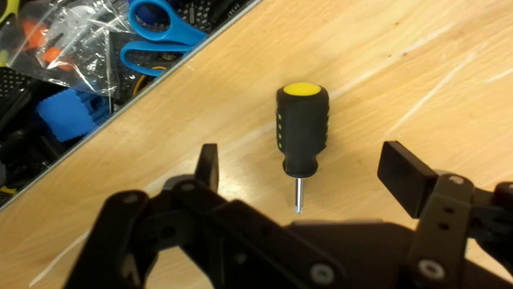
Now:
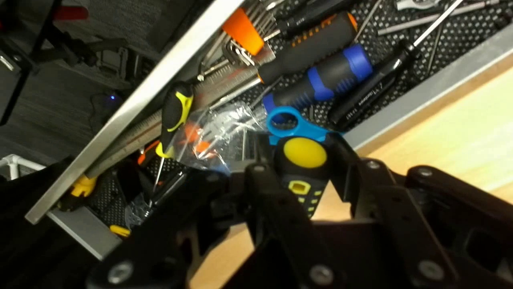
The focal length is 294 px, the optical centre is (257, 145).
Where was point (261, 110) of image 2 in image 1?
[124, 5]
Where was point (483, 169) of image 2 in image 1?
[352, 46]
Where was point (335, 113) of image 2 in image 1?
[215, 10]
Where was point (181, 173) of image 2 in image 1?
[23, 89]
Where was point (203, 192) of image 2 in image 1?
on the gripper
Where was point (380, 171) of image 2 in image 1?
on the gripper
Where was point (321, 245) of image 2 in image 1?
on the gripper
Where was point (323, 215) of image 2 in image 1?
[179, 116]
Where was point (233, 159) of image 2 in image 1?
[95, 71]
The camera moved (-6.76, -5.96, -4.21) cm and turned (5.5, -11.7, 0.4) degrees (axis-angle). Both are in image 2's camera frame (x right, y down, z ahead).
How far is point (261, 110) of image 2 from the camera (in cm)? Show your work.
Same point in image 1: (124, 5)
Lens distortion: small
Without the rotation = (124, 5) rotated by (-5.5, 11.7, -0.4) degrees = (194, 47)
Disparity in x = 194 - 261 = -67 px
Pixels from centre = 194 - 257 = -63 px
Depth = (focal length · move right - pixels from centre · move ahead) / disparity = (294 · (-6.76) - (-63) · (-4.21)) / (-67) = (-1987.44 - 265.23) / (-67) = -2252.67 / (-67) = 33.6 cm
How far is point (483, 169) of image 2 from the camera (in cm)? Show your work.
Same point in image 1: (352, 46)
Lens distortion: small
Without the rotation = (352, 46) rotated by (-5.5, 11.7, -0.4) degrees = (419, 68)
Disparity in y = 68 - 169 = -101 px
Pixels from centre = 68 - 145 = -77 px
Depth = (focal length · move down - pixels from centre · move ahead) / disparity = (294 · (-5.96) - (-77) · (-4.21)) / (-101) = (-1752.24 - 324.17) / (-101) = -2076.41 / (-101) = 20.6 cm
